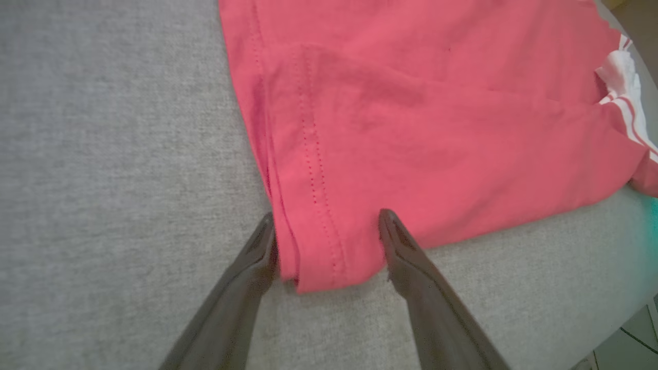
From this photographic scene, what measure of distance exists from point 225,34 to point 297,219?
83 millimetres

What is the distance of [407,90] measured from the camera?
4.92 inches

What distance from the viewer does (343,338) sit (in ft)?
0.33

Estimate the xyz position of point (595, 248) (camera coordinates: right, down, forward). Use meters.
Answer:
(0.201, 0.040, 0.180)

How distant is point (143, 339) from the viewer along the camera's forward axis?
7.8 cm

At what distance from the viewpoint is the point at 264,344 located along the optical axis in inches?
3.57

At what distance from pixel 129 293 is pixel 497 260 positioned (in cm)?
16.9

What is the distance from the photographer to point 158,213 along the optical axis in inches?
3.37

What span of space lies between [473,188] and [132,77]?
15.5 centimetres

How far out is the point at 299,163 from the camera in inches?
3.91

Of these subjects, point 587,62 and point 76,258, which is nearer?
point 76,258

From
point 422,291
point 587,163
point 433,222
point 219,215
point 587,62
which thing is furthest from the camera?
point 587,62

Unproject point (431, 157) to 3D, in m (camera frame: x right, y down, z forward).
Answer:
(0.051, -0.019, 0.124)

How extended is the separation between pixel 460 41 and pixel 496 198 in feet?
0.33

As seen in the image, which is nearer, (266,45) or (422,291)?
(422,291)

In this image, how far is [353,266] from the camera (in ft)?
0.31

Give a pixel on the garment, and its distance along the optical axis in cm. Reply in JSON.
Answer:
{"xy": [411, 129], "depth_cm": 12.3}

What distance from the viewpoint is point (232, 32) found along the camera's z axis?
0.10 m
